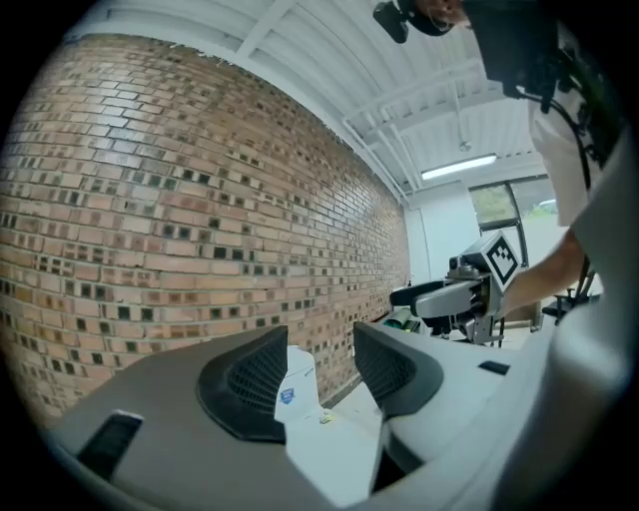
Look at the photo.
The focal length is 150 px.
Question: How far is the cistern at [295, 384] from me, looking through this camera?
1: 8.7 inches
2: 19.0 inches
3: 4.0 inches
Answer: 2

Question: What's the camera-distance offset of the spot at pixel [403, 170] beyond the spot at pixel [207, 192]?
1: 37.8 inches
2: 62.7 inches
3: 22.8 inches
4: 13.8 inches
Answer: 2

Question: Compute the depth of the spot at pixel [212, 374] in camera coordinates.
1: 1.6 inches
2: 0.8 inches
Answer: 1

Question: Tell me the distance from the camera to the spot at pixel [207, 289].
1: 19.5 inches
2: 8.9 inches
Answer: 1

Question: Is the separation between the spot at pixel [218, 292] and the camera under 9.5 inches?
1: No
2: Yes
Answer: 1

Question: Compute the depth of the spot at pixel [438, 219] in camera coordinates.
1: 140.7 inches
2: 98.3 inches
Answer: 2

